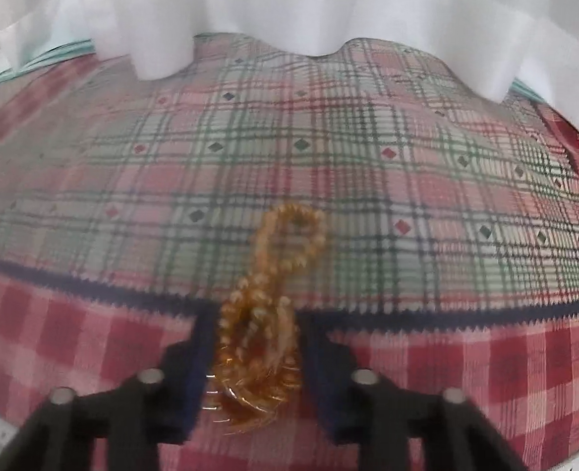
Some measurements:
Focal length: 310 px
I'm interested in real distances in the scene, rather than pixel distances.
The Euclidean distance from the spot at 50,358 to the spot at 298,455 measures 13.0 centimeters.
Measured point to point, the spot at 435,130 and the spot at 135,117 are 21.8 centimeters apart.
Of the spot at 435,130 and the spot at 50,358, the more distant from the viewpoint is the spot at 435,130.
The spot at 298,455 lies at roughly 9.8 centimeters from the camera.
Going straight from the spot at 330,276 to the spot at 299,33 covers 20.4 centimeters.
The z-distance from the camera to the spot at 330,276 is 13.5 centimeters.
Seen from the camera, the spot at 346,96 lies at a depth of 20.0 centimeters.
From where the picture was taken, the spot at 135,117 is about 19.6 centimeters away.
